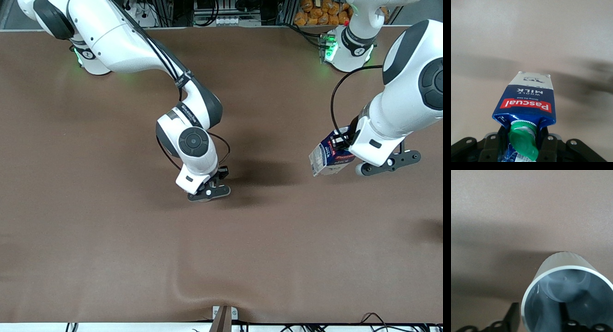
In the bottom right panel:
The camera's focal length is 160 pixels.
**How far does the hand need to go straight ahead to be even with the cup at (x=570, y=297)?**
about 1.9 inches

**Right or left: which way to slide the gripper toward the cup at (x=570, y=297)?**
right

